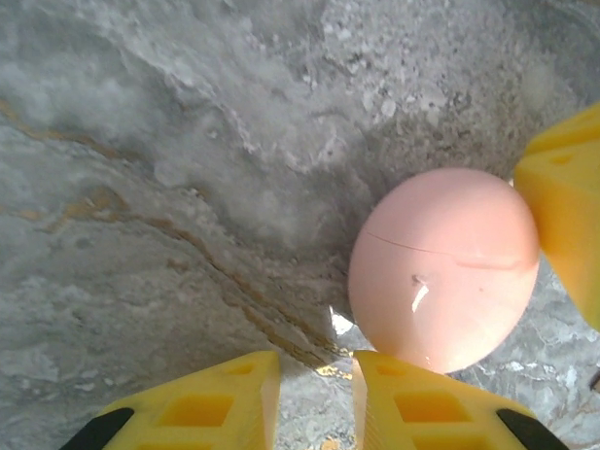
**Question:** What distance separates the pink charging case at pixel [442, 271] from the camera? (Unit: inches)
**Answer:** 3.0 in

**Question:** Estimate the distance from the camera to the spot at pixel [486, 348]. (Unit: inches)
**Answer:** 3.4 in

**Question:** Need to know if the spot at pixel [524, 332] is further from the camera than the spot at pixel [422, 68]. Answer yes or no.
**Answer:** yes

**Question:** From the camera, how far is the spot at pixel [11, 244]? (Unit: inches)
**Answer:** 2.7 in

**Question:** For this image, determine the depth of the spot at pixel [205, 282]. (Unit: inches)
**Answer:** 3.3 in

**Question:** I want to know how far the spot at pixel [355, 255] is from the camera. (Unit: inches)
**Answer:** 3.3 in

